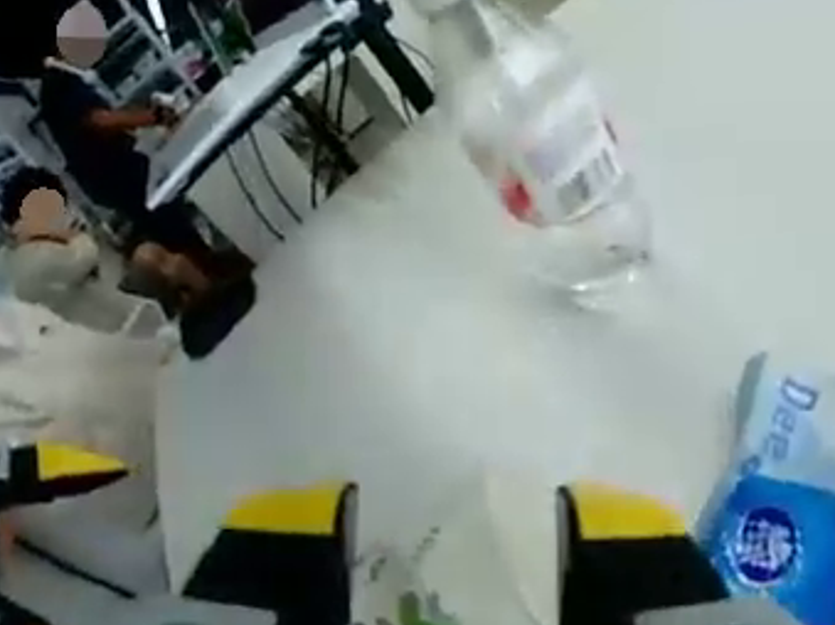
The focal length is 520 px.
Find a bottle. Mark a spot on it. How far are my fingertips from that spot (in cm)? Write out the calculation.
Where the fingertips would meet: pixel (494, 472), depth ≈ 12.8 cm
Bottle: pixel (518, 94), depth ≈ 17.3 cm
Forward = object depth - fingertip depth = 17.3 - 12.8 = 4.5 cm
Right of the fingertips ≈ 1.2 cm
Down from the fingertips ≈ -11.4 cm
Total distance = √(forward² + right² + down²) = √(4.5² + 1.2² + (-11.4)²) = 12.3 cm
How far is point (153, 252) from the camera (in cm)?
160.0
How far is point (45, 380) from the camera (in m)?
0.57
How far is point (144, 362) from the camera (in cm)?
77.9
